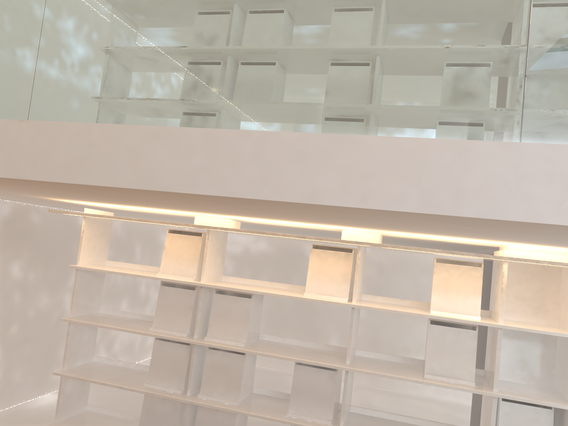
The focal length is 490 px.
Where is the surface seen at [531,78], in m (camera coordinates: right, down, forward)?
(0.75, -0.41, 1.49)

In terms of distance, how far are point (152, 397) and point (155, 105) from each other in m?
1.93

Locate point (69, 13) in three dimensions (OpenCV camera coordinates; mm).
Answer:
(-857, -797, 1965)

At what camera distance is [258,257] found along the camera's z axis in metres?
7.14

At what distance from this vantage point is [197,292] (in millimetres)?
2988

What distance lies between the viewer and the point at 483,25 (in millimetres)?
1541

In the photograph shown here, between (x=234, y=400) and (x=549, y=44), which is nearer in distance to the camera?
(x=549, y=44)

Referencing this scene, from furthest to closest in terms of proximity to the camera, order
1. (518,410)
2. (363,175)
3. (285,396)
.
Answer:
1. (285,396)
2. (518,410)
3. (363,175)

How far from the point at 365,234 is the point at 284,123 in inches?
46.8

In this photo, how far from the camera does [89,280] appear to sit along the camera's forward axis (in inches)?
128

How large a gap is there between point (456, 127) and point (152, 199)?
1.25 meters

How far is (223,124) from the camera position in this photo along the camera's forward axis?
1.74 m

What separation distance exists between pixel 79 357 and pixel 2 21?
2.11m

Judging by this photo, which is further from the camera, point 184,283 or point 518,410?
point 184,283

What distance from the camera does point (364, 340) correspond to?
663cm

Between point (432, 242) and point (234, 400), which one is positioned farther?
point (432, 242)

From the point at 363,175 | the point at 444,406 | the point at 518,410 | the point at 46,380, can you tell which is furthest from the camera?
the point at 444,406

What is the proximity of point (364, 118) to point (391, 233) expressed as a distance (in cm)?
114

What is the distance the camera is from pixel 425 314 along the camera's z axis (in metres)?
2.49

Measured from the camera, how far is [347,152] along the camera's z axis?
4.92 feet

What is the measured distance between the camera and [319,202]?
1509 mm

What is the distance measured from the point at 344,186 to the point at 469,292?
1.41 m

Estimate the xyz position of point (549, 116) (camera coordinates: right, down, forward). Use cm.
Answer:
(79, -29, 146)
